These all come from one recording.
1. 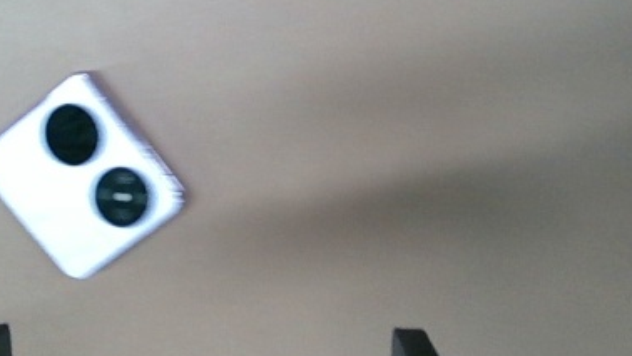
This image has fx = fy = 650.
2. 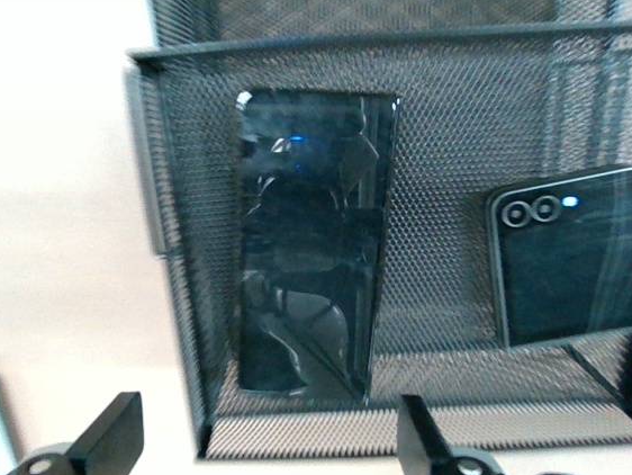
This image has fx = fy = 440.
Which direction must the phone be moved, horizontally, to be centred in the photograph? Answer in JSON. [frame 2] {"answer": "left"}
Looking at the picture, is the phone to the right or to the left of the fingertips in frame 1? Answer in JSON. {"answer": "left"}
